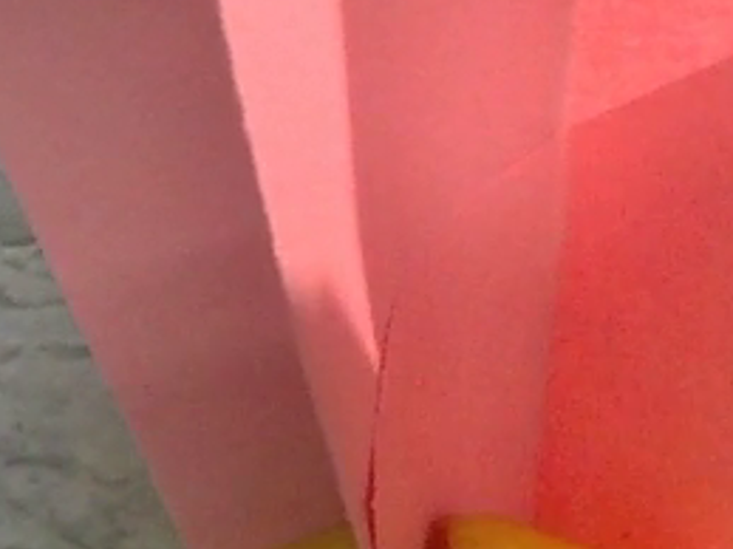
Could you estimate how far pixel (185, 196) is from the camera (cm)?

7.5cm

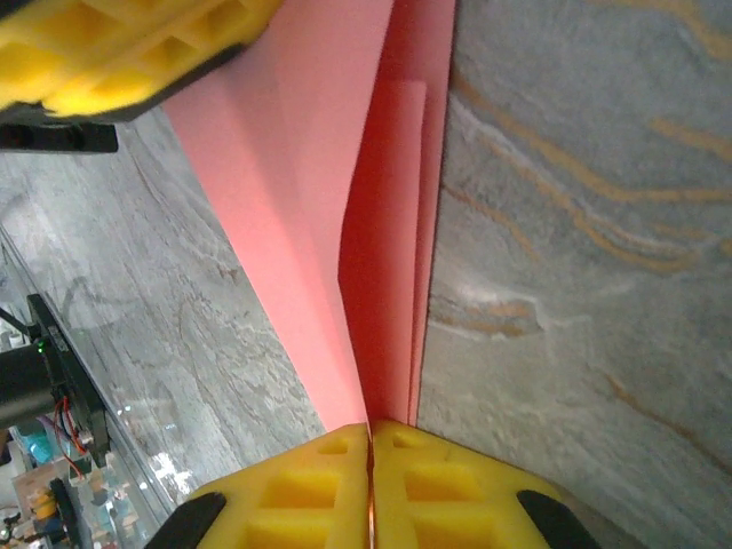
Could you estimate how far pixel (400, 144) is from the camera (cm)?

7.1cm

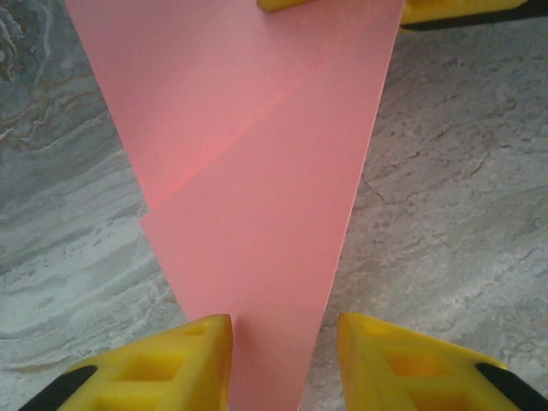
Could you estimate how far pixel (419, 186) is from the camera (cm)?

11.4cm

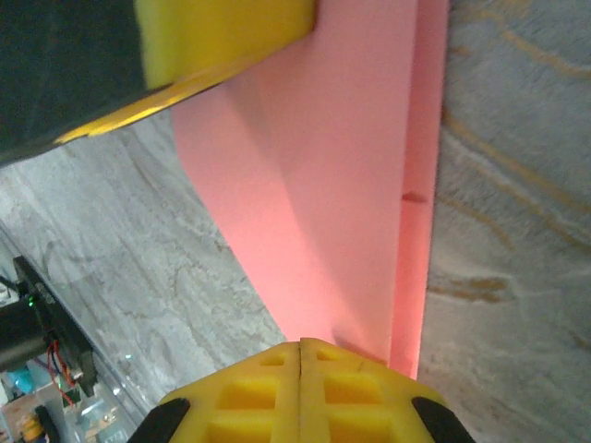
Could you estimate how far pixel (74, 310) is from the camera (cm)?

32.7cm

